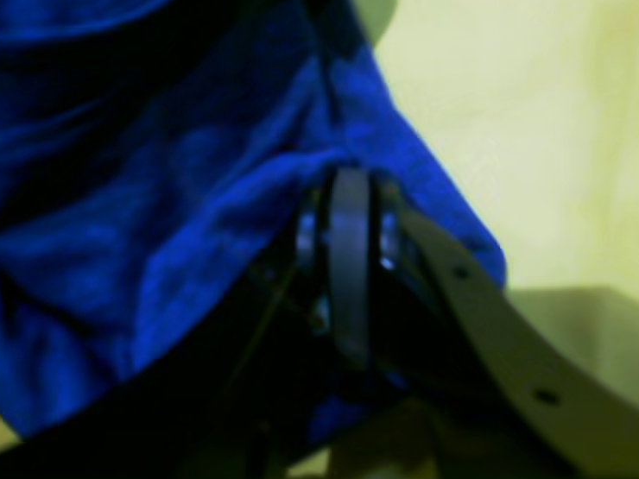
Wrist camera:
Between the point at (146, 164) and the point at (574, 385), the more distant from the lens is the point at (146, 164).
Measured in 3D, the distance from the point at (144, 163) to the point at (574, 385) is thirteen centimetres.
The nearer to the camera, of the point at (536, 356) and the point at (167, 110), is the point at (536, 356).
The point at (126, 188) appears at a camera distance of fifteen centimetres.
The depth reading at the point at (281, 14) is fourteen centimetres.
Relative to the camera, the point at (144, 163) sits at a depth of fifteen centimetres.
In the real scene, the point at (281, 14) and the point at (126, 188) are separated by seven centimetres, point to point.
